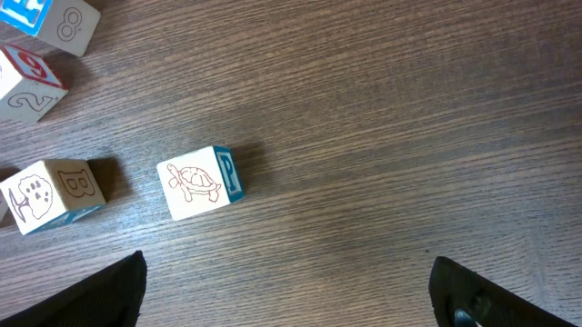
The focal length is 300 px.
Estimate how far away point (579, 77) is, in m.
0.154
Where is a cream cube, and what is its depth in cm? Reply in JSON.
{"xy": [59, 21], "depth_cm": 15.8}
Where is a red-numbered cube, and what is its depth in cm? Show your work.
Pixel: (33, 90)
Edge pixels: (34, 54), (34, 122)
Span in pixels = 122 − 54 = 68 px
Physical span ≈ 4.0 cm
Depth = focal length × physical span / span in pixels = 300 × 4.0 / 68 = 17.6 cm
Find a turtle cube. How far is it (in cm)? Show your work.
Pixel: (198, 175)
Edge pixels: (191, 153), (209, 210)
Span in pixels = √((209 − 191)² + (210 − 153)²) = 60 px
Physical span ≈ 2.9 cm
Depth = focal length × physical span / span in pixels = 300 × 2.9 / 60 = 14.5 cm
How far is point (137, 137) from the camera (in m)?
0.177
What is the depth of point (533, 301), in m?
0.156
